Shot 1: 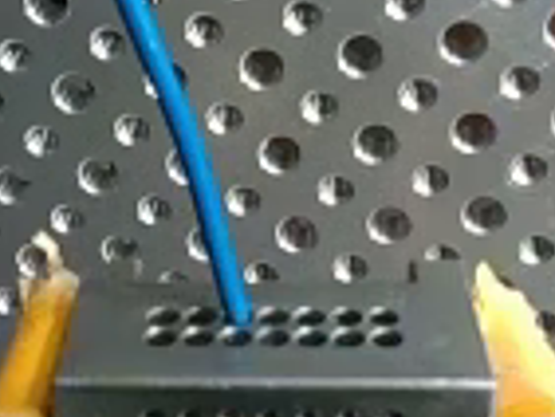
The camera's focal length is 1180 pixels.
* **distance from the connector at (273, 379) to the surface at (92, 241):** 163 mm
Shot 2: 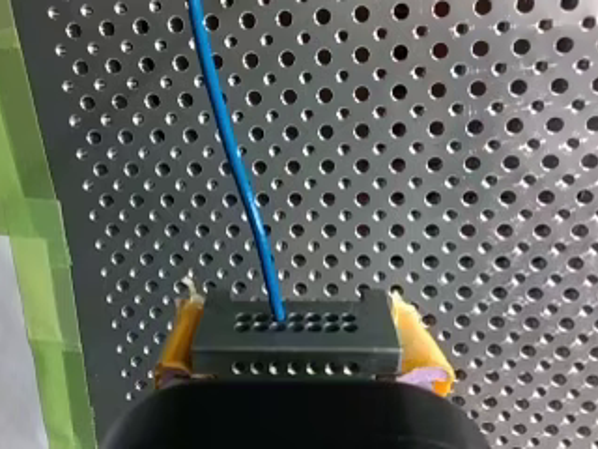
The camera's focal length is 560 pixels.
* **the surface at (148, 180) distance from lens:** 344 mm
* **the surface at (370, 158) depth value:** 321 mm
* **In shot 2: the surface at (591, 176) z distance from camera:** 309 mm
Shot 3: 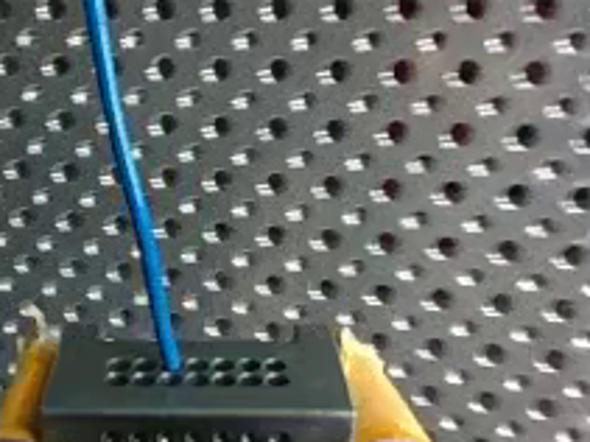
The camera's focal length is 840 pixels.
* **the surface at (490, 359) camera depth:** 316 mm
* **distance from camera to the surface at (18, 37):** 296 mm
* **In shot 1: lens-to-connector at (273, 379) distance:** 107 mm
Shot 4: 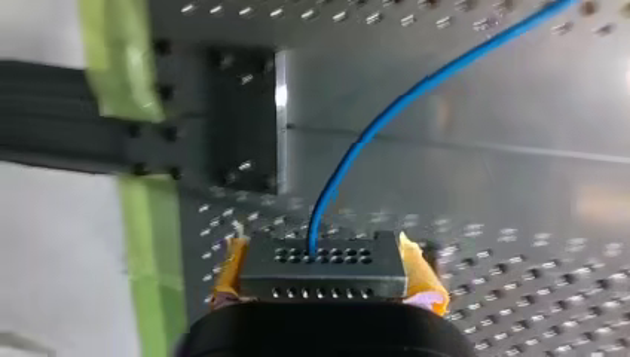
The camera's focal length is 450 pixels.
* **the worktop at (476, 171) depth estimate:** 275 mm
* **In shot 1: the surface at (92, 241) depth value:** 265 mm
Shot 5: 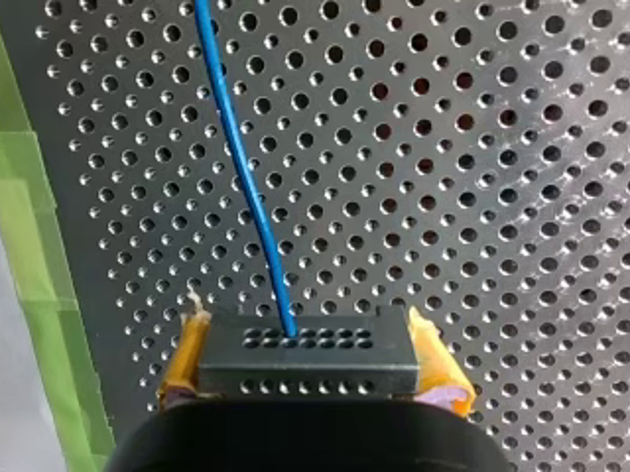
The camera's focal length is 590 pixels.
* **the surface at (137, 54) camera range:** 306 mm
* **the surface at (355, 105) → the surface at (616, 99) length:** 122 mm
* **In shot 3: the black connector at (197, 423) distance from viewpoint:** 103 mm
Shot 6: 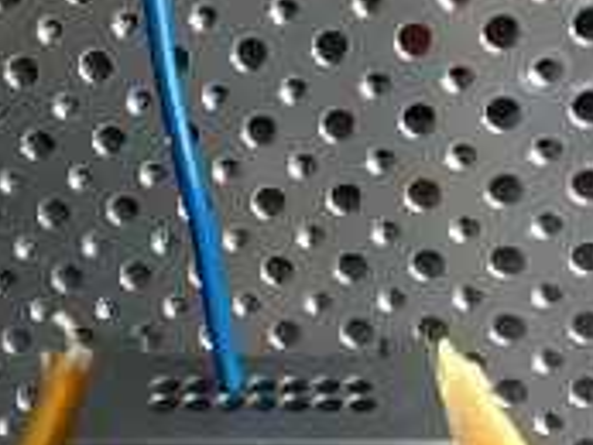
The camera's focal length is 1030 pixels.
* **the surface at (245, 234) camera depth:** 281 mm
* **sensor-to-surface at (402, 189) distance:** 266 mm
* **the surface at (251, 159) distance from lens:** 267 mm
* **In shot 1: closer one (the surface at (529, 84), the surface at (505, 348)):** the surface at (505, 348)
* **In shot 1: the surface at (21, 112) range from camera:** 248 mm
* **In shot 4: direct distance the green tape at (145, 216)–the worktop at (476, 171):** 248 mm
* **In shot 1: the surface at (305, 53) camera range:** 235 mm
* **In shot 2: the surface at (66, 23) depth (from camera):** 316 mm
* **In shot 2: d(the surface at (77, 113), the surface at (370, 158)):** 175 mm
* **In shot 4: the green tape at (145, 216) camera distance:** 352 mm
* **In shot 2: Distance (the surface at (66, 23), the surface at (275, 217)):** 160 mm
